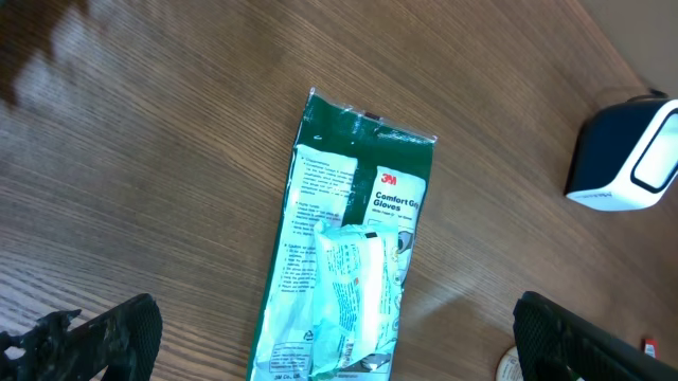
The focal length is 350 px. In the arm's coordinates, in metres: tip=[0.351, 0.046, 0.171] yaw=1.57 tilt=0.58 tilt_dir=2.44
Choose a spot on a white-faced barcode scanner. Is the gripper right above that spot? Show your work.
White-faced barcode scanner: at (625, 159)
Where the gripper would land: (242, 229)
Offset right in the picture ≈ 0.379 m
Offset up in the picture ≈ 0.066 m
Picture right, in the arm's axes = (cos(yaw), sin(yaw)) = (cos(1.57), sin(1.57)) = (0.001, 1.000)
Picture up, in the arm's axes = (-sin(yaw), cos(yaw)) = (-1.000, 0.001)
Move = offset right × picture right + offset up × picture up = 0.379 × (0.001, 1.000) + 0.066 × (-1.000, 0.001) = (-0.066, 0.379) m
Goal = tip + move = (0.351, 0.046) + (-0.066, 0.379) = (0.285, 0.425) m
Length of the move = √((-0.066)² + 0.379²) = 0.385 m
Lined up (within 0.02 m)? 0.385 ≥ 0.02, so no
